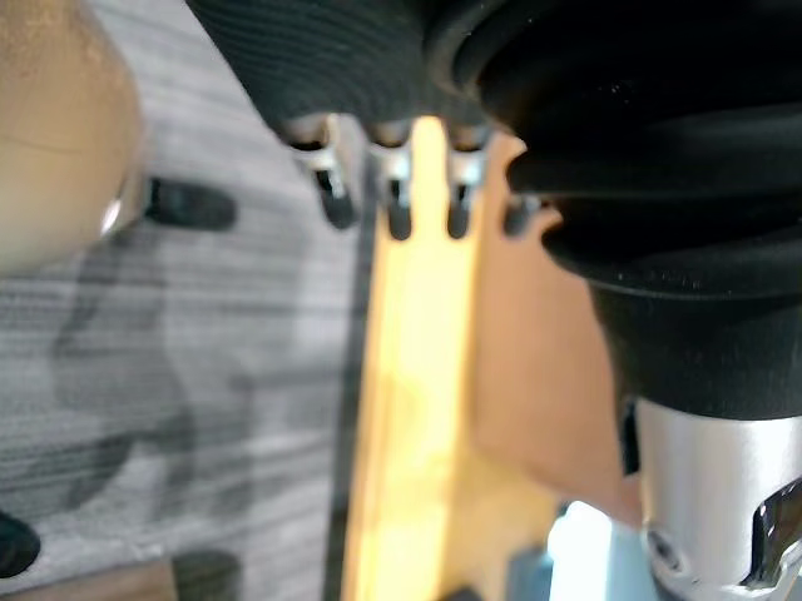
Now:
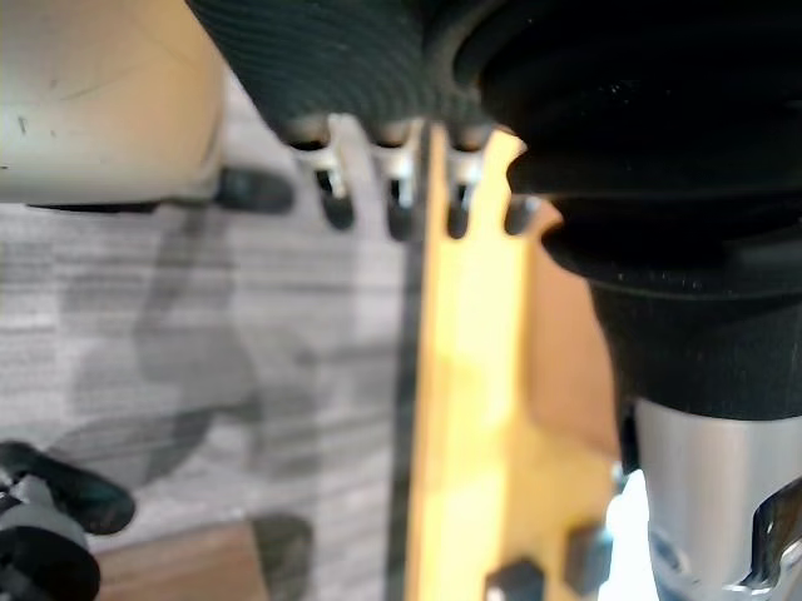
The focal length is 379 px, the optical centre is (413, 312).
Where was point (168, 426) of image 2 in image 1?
[81, 456]
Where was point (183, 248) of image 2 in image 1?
[109, 264]
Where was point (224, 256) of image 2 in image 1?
[155, 273]
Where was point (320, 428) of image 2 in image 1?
[254, 457]
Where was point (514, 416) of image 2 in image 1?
[455, 441]
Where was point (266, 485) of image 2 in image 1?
[192, 519]
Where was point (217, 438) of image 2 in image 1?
[136, 469]
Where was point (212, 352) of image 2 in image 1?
[135, 375]
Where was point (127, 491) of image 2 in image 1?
[30, 528]
